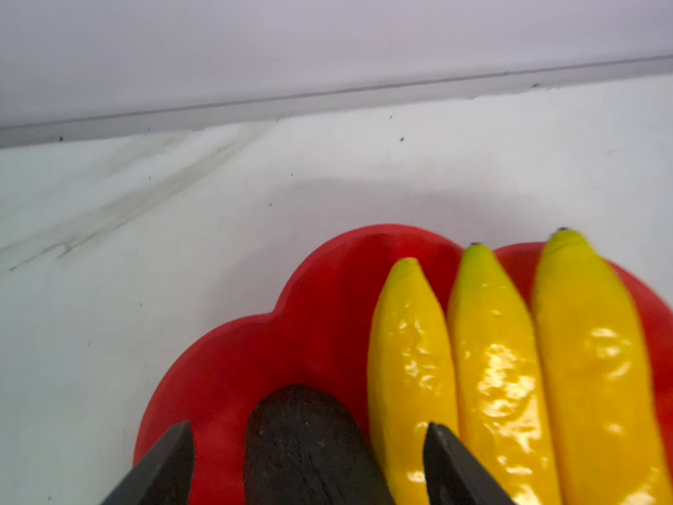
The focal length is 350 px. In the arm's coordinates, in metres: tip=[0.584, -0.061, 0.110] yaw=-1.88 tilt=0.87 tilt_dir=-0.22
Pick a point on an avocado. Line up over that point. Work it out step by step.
Avocado: at (307, 474)
Where the gripper would land: (320, 439)
Gap right in the image ≈ -0.004 m
Gap up in the image ≈ -0.010 m
Image right, in the arm's axes = (cos(yaw), sin(yaw)) = (cos(-1.88), sin(-1.88)) = (-0.304, -0.953)
Image up, in the arm's axes = (-sin(yaw), cos(yaw)) = (0.953, -0.304)
Move = gap right × image right + gap up × image up = -0.004 × (-0.304, -0.953) + (-0.010) × (0.953, -0.304) = (-0.008, 0.007) m
Goal = tip + move = (0.584, -0.061) + (-0.008, 0.007) = (0.576, -0.054) m
Length of the move = √((-0.008)² + 0.007²) = 0.011 m
Lined up before moving (within 0.02 m)? 0.011 < 0.02, so yes
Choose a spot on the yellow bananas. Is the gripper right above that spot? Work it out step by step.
Yellow bananas: at (494, 360)
Where the gripper would land: (320, 439)
Gap right in the image ≈ 0.064 m
Gap up in the image ≈ 0.024 m
Image right, in the arm's axes = (cos(yaw), sin(yaw)) = (cos(-1.88), sin(-1.88)) = (-0.304, -0.953)
Image up, in the arm's axes = (-sin(yaw), cos(yaw)) = (0.953, -0.304)
Move = gap right × image right + gap up × image up = 0.064 × (-0.304, -0.953) + 0.024 × (0.953, -0.304) = (0.003, -0.068) m
Goal = tip + move = (0.584, -0.061) + (0.003, -0.068) = (0.587, -0.129) m
Length of the move = √(0.003² + (-0.068)²) = 0.068 m
Lined up (within 0.02 m)? 0.068 ≥ 0.02, so no
